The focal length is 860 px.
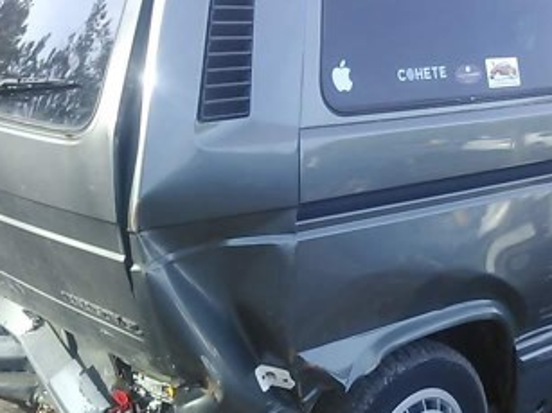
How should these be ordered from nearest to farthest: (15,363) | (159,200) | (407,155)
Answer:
(159,200) < (407,155) < (15,363)

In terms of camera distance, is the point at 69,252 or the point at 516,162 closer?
the point at 69,252

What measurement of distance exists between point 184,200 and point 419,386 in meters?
1.17

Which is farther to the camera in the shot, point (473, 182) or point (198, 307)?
point (473, 182)

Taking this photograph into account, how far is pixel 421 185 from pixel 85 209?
1053mm

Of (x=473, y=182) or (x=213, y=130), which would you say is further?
(x=473, y=182)

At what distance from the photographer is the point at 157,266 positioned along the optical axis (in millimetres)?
2287

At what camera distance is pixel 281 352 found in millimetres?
2504

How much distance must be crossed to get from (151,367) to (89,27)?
3.27 feet

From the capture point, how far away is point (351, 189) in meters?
2.57

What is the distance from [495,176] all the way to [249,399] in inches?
45.9

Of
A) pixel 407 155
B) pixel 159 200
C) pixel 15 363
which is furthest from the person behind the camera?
pixel 15 363

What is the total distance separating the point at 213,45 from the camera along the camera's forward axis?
2365mm

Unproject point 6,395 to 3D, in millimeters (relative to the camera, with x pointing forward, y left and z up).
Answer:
(3214, 980, -695)

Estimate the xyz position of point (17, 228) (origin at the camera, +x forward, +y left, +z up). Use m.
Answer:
(2.76, 0.80, -0.07)

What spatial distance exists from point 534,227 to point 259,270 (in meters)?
1.20

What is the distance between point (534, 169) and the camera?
3.07m

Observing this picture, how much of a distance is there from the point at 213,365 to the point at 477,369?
132 centimetres

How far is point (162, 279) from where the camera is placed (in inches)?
90.4

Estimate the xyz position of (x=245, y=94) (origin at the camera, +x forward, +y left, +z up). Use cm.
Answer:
(240, 8, 31)

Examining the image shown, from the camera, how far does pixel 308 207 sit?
2493mm

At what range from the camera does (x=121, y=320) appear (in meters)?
2.49

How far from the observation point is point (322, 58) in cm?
256
